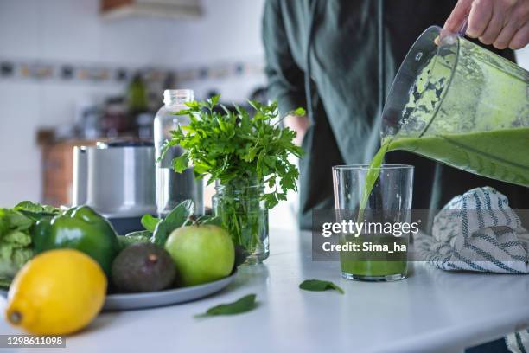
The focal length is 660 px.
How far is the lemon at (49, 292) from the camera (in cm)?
64.6
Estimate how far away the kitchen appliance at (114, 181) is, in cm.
128.0
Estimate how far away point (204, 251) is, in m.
0.811
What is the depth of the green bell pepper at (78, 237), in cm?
77.7
